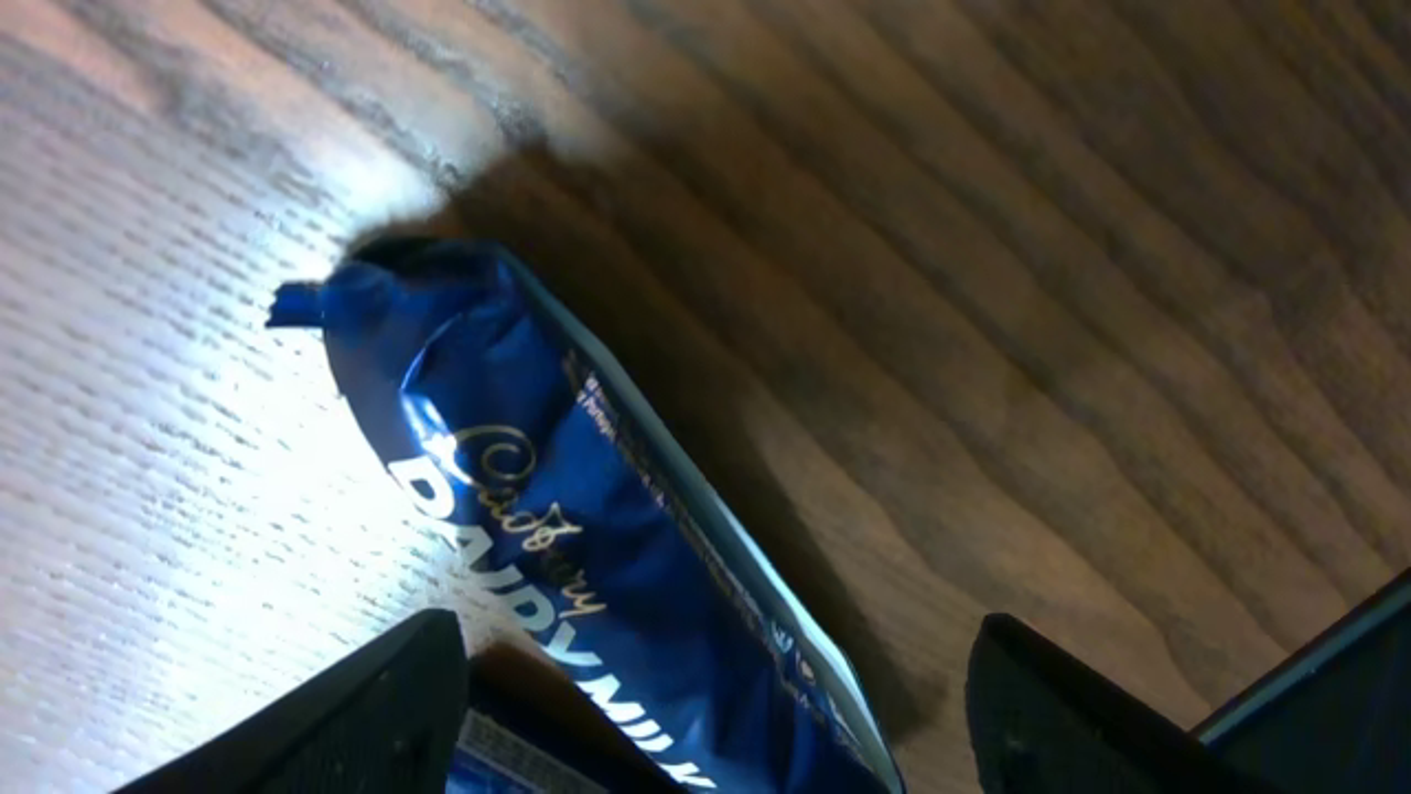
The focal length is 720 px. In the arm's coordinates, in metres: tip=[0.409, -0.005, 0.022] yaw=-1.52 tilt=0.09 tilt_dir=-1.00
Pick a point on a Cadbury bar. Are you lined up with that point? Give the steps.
Cadbury bar: at (552, 530)
Where the gripper would land: (699, 597)
Error right in the picture ≈ -0.020 m
Error up in the picture ≈ 0.015 m
Picture right, in the arm's axes = (cos(yaw), sin(yaw)) = (cos(-1.52), sin(-1.52)) = (0.051, -0.999)
Picture up, in the arm's axes = (-sin(yaw), cos(yaw)) = (0.999, 0.051)
Move = error right * picture right + error up * picture up = -0.020 * (0.051, -0.999) + 0.015 * (0.999, 0.051) = (0.014, 0.021) m
Target = tip + move = (0.409, -0.005) + (0.014, 0.021) = (0.423, 0.016) m
Length of the move = sqrt(0.014^2 + 0.021^2) = 0.025 m
Lined up (within 0.02 m)? 0.025 >= 0.02, so no
